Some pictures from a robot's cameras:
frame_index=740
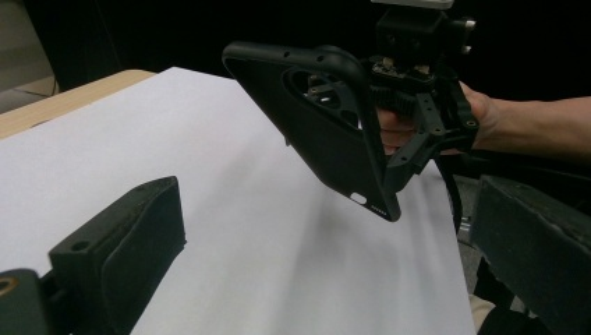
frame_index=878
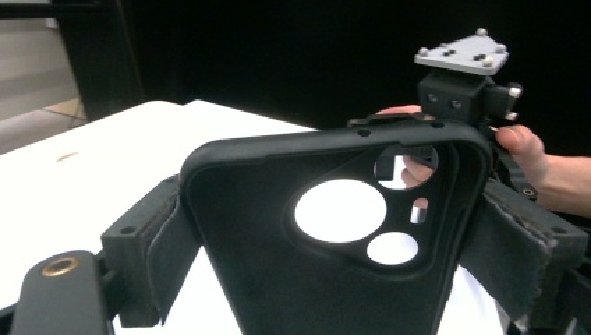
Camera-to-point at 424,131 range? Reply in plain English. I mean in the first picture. The camera is 19.1 centimeters from the point at 424,131.
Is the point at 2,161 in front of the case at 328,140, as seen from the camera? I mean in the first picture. Nope.
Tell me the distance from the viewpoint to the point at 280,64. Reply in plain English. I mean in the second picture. Around 114.7 centimeters.
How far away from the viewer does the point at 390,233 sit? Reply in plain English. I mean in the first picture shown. Estimated at 29.3 centimeters.
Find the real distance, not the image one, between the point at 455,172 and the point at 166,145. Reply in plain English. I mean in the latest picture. Estimated: 42.6 centimeters.
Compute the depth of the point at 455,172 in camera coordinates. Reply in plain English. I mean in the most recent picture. Approximately 7.6 centimeters.
